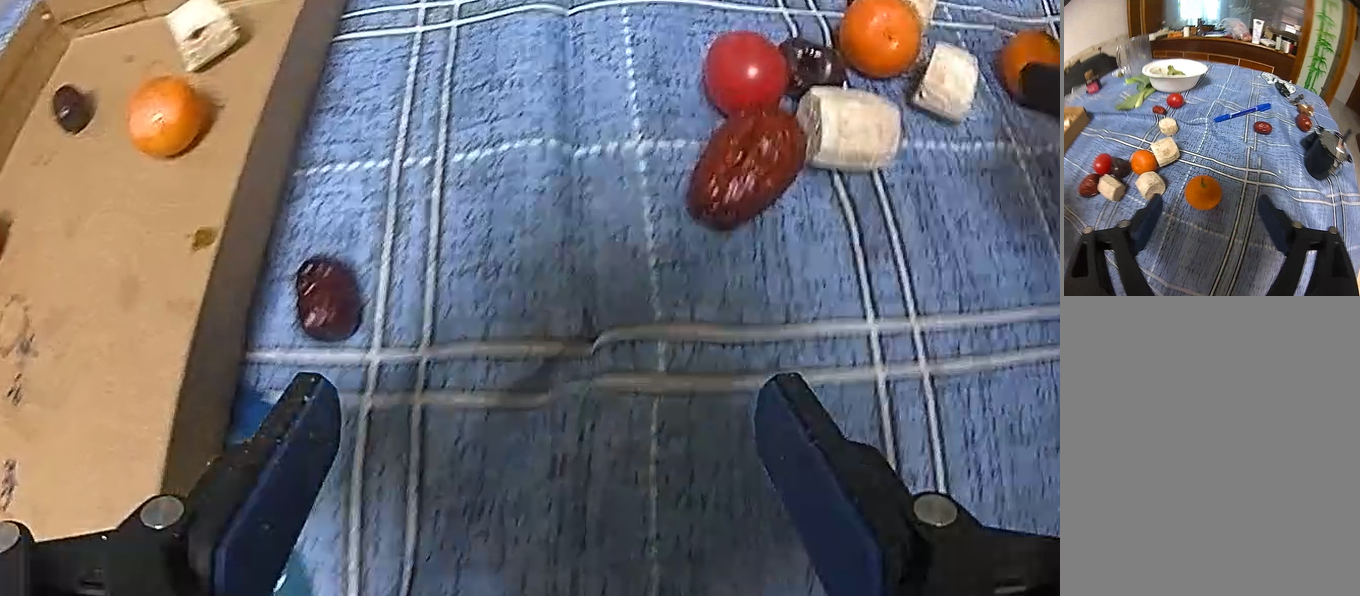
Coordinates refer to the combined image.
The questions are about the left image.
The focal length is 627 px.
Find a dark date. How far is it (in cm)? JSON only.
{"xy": [326, 298], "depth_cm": 17.5}
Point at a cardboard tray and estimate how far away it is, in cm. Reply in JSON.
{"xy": [74, 360], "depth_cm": 17.5}
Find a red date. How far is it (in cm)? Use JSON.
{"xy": [741, 169], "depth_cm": 18.0}
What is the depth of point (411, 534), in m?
0.147
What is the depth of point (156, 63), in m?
0.257
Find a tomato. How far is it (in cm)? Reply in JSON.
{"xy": [744, 69], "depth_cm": 19.6}
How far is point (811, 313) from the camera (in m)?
0.173
